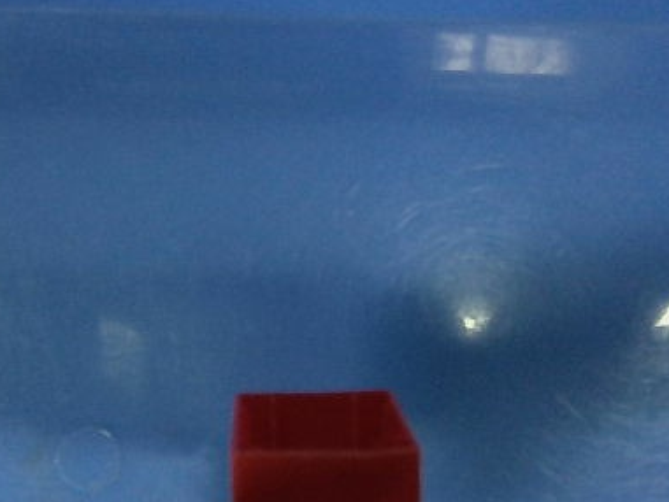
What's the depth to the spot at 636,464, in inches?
8.7
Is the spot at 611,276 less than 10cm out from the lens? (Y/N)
N
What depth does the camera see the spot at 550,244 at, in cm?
21.2
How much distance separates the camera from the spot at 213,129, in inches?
7.8
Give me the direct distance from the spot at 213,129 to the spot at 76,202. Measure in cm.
3.8
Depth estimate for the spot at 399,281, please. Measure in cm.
20.8
